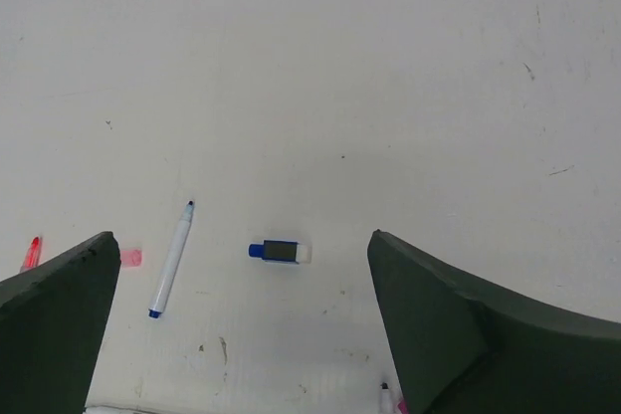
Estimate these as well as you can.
Give the lateral move that would center the gripper on the white pen @ <178, 241>. Report lengths in millimeters. Number only. Positive means right.
-50
Give the lateral move that would center the gripper on the blue cap @ <258, 249>. Report lengths in millimeters. Number only. Count right as positive.
+7
What is the projected distance from the fingertips to the white pen @ <178, 241> along the approach direction? Report lengths in millimeters. Number only.
89
how far in front of the tool tip is the blue cap @ <258, 249>, along the approach
Report lengths in millimeters. Number only.
71
